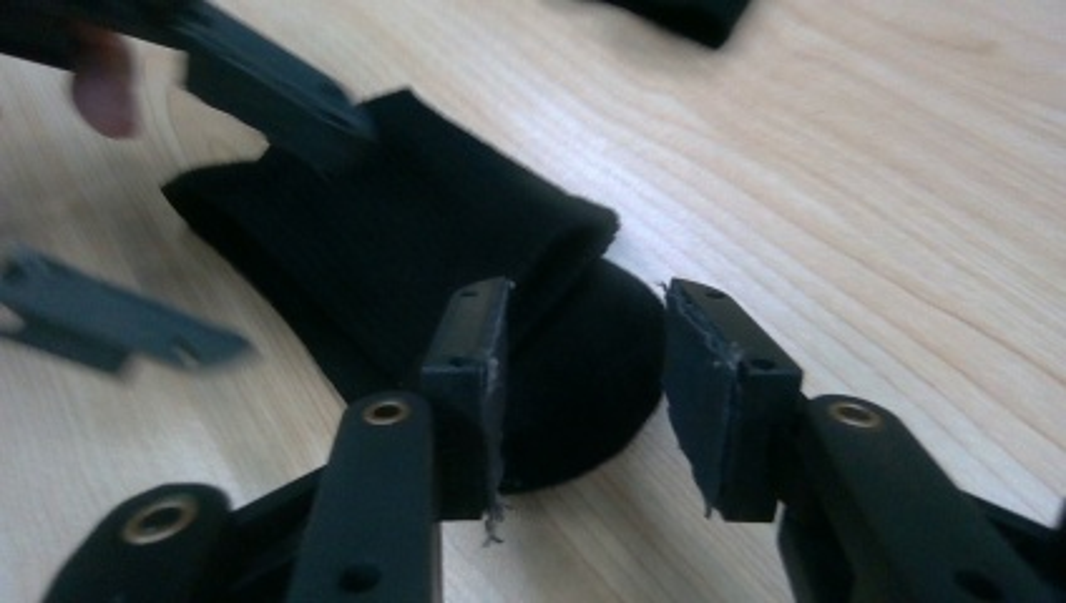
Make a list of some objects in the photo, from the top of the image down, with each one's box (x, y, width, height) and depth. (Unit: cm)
black object: [0, 0, 375, 171]; 11.6 cm
black object: [163, 93, 501, 399]; 16.4 cm
black object: [45, 279, 465, 324]; 6.2 cm
black object: [664, 281, 402, 322]; 6.3 cm

